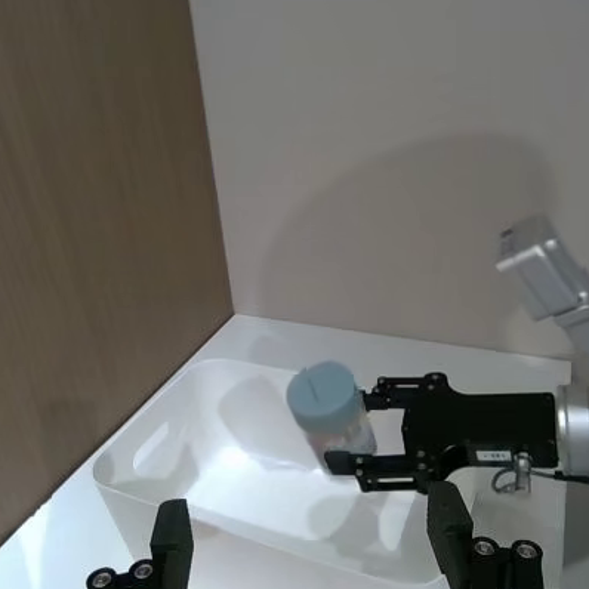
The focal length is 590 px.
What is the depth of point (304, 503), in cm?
58.0
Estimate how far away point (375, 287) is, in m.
0.817
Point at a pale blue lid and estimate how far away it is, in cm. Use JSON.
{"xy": [323, 400], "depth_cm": 39.1}
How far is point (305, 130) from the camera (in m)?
0.739
